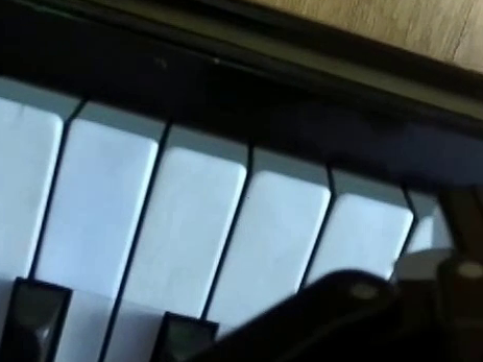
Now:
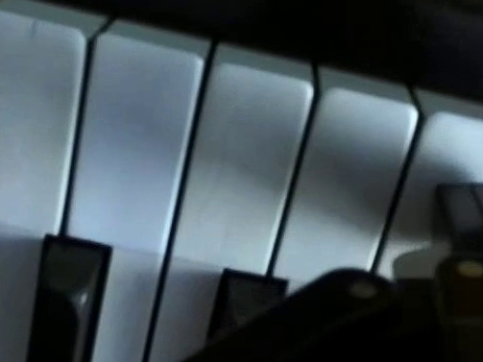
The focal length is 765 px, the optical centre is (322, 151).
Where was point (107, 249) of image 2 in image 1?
[68, 292]
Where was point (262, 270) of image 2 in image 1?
[197, 314]
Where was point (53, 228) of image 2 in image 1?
[24, 272]
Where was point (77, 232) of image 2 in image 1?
[43, 276]
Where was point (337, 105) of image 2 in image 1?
[264, 185]
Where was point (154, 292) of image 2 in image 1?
[105, 330]
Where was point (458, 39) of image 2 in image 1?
[369, 131]
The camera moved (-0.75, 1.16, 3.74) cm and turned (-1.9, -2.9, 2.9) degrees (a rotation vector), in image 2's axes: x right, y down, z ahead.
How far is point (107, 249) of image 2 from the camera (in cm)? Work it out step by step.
Match in image 1: (68, 292)
Lens distortion: small
Without the rotation = (68, 292) rotated by (1.9, 2.9, -2.9) degrees = (118, 275)
Shift in y = 275 - 249 = 26 px
Pixels from centre = 275 - 151 = 124 px
Depth = (focal length × move down - pixels from centre × move ahead) / shift = (765 × 1.16 - 124 × 3.74) / 26 = (887.4 - 463.76) / 26 = 423.64 / 26 = 16.3 cm
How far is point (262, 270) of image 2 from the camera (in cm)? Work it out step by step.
Match in image 1: (197, 314)
Lens distortion: small
Without the rotation = (197, 314) rotated by (1.9, 2.9, -2.9) degrees = (245, 292)
Shift in y = 292 - 270 = 22 px
Pixels from centre = 292 - 151 = 141 px
Depth = (focal length × move down - pixels from centre × move ahead) / shift = (765 × 1.16 - 141 × 3.74) / 22 = (887.4 - 527.34) / 22 = 360.06 / 22 = 16.4 cm
